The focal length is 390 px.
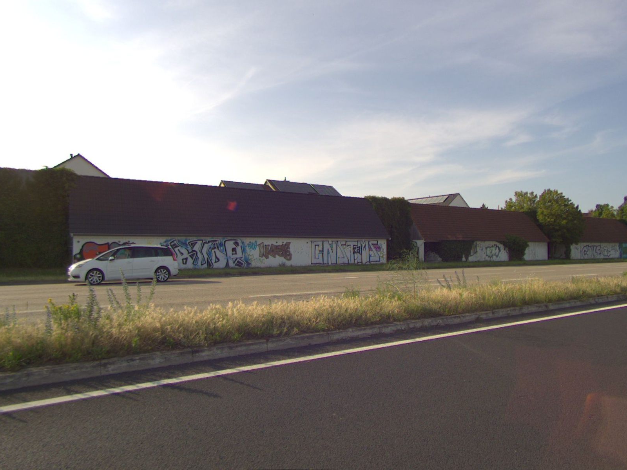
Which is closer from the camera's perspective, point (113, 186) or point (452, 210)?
point (113, 186)

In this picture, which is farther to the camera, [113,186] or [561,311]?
[113,186]

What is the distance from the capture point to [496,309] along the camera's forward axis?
26.4ft

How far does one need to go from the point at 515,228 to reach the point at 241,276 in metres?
45.1

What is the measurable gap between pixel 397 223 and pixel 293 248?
14.8m

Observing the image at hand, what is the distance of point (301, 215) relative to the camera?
113 feet

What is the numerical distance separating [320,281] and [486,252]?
3849cm

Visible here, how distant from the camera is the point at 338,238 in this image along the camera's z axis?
3554 cm

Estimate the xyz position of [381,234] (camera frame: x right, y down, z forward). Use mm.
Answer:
(6615, -1, 38290)

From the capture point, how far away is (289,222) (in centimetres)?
3310

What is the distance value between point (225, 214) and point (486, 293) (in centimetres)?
2450

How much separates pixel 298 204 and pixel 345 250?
235 inches

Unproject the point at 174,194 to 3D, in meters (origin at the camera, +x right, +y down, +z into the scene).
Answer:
(-10.77, -3.01, 29.27)

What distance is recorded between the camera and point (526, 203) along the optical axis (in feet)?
190

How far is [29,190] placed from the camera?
2456 cm

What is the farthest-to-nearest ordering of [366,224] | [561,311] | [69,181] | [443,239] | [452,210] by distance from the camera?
[452,210] → [443,239] → [366,224] → [69,181] → [561,311]

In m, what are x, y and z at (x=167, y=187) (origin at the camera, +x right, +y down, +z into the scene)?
(-11.37, -3.55, 29.39)

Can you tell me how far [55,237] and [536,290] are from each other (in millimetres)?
27482

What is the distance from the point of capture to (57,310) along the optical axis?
776 cm

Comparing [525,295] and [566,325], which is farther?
[525,295]

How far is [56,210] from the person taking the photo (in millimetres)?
25075

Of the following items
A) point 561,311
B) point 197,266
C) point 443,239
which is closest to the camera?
point 561,311

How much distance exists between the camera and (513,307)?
8.38 m
